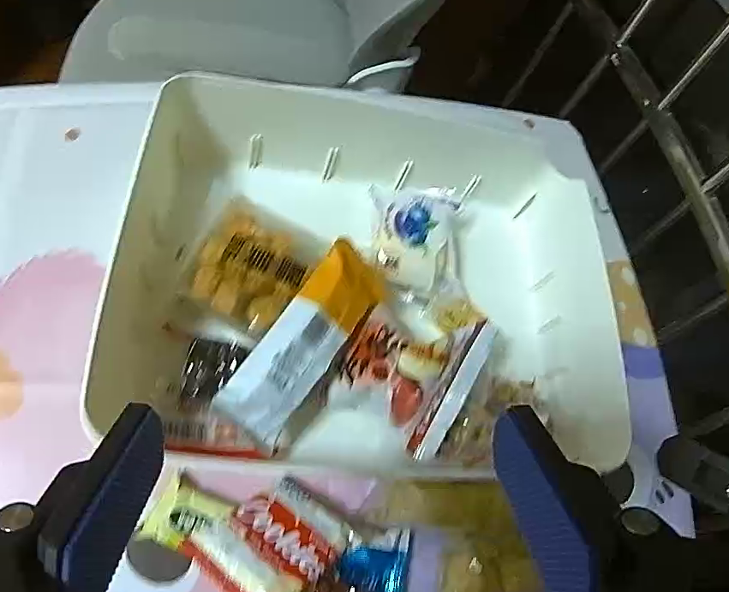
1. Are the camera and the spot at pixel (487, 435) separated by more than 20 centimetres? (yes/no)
Yes.
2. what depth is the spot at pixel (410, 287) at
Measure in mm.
361 millimetres.
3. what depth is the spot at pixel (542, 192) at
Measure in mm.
425 millimetres.
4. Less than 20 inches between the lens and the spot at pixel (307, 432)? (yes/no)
Yes.
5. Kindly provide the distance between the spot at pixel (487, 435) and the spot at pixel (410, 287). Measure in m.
0.112 metres.
